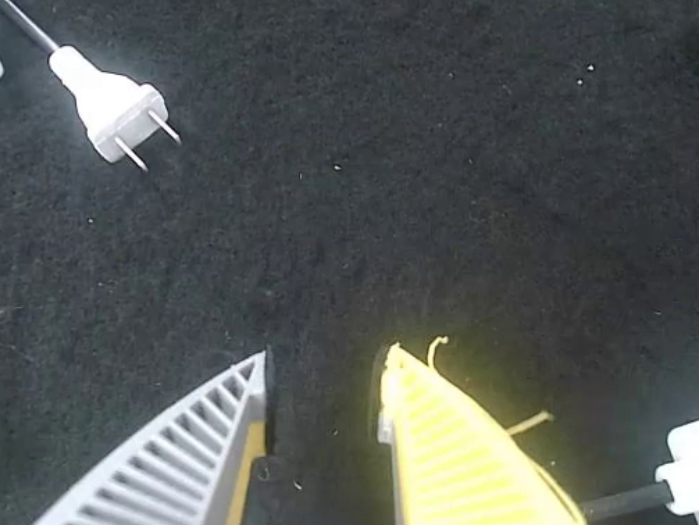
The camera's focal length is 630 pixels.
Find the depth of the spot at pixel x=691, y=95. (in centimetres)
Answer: 21.7 centimetres
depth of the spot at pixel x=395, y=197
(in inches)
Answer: 7.7 inches
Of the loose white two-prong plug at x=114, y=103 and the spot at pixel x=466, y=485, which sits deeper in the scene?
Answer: the loose white two-prong plug at x=114, y=103
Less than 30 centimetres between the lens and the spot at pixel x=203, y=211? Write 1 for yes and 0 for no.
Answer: 1
